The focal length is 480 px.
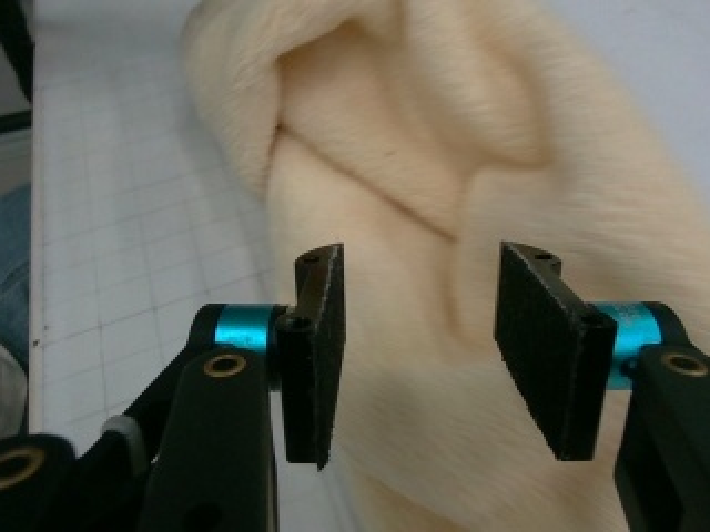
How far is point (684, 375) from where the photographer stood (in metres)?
0.063

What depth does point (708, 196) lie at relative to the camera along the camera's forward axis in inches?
9.41

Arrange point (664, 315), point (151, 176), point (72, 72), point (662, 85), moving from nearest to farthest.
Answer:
1. point (664, 315)
2. point (151, 176)
3. point (662, 85)
4. point (72, 72)

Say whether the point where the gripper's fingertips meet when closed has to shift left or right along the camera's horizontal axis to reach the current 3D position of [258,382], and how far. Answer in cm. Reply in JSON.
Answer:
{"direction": "left", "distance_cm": 2.6}

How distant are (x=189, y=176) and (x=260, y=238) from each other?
62 mm

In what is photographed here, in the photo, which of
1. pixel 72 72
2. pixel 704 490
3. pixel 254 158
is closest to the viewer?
pixel 704 490

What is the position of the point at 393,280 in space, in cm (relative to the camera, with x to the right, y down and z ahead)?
(1.6, 0.6, 19.6)

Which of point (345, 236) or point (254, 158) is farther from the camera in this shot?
point (254, 158)

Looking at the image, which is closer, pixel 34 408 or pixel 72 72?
pixel 34 408

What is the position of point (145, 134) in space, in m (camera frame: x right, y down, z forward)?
(-0.123, -0.078, 0.287)

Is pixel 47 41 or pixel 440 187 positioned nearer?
pixel 440 187

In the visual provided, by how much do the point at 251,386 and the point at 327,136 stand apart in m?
0.177

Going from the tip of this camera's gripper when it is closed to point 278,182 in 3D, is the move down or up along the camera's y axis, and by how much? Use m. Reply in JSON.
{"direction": "up", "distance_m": 0.045}

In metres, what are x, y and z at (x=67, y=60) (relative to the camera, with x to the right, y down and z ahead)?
(-0.197, -0.141, 0.336)

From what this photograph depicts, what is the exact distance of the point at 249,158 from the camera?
0.761 feet

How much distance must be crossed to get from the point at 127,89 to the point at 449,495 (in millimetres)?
303

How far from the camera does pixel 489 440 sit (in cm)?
15.2

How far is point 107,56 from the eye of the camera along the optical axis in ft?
1.103

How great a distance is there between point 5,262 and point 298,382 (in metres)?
0.345

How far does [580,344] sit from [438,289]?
128 mm

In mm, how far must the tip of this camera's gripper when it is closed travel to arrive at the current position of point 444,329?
81

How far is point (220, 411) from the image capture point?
0.195 feet

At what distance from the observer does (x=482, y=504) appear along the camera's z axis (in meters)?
0.141

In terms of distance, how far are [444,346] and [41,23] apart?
0.388 m

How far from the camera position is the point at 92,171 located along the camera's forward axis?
270mm

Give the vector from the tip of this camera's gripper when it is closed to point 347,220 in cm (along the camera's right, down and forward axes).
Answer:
(-1.6, -2.7, 10.3)

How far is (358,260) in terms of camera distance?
20.0 cm
